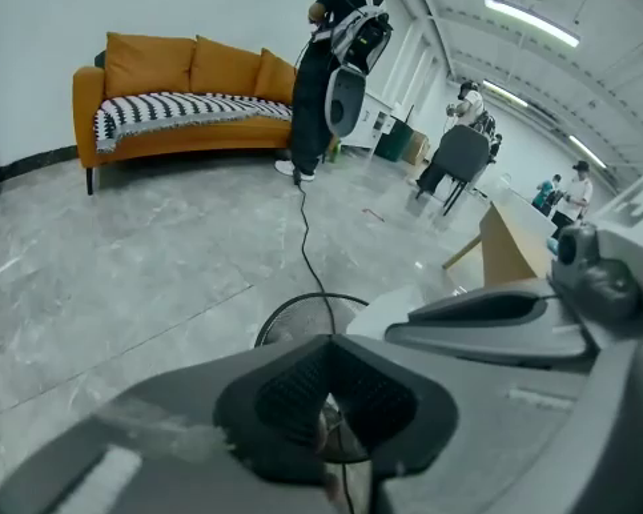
the surface at (x=329, y=132)–the surface at (x=176, y=365) distance = 1.378 m
the surface at (x=329, y=132) observed depth = 1.166 m
the surface at (x=487, y=125) to the surface at (x=477, y=306) straight line = 2.592 m
d(the surface at (x=317, y=87), the surface at (x=220, y=192)) = 0.808 m
